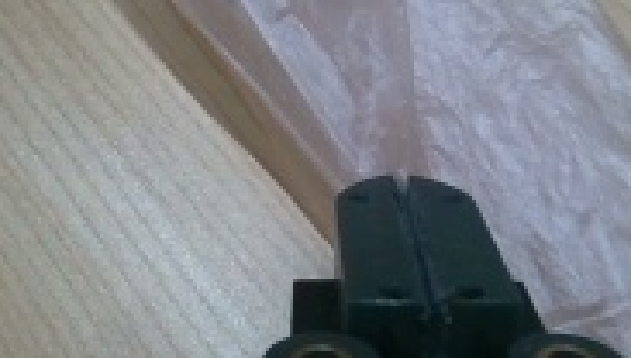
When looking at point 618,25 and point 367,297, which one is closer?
point 367,297

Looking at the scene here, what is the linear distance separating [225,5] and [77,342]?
63mm

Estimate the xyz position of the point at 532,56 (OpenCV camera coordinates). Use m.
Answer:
(0.035, -0.020, 0.121)

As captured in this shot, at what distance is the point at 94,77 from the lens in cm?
13.8

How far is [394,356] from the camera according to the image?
0.257 feet

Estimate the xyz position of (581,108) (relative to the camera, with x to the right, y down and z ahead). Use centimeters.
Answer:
(4.0, -1.1, 11.2)

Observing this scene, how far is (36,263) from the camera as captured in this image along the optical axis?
117 mm

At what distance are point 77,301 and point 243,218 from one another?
0.093 ft

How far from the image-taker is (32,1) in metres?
0.148

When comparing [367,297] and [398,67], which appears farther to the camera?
[398,67]

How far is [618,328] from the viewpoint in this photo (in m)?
0.091

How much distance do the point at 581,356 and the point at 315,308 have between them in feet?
0.099

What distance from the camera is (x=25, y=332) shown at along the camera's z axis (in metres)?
0.111

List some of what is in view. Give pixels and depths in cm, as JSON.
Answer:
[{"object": "plastic bag", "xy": [467, 39], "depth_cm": 12.5}]

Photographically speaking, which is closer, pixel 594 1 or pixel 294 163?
pixel 294 163

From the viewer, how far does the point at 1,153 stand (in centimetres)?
12.9

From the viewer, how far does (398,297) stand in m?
0.080
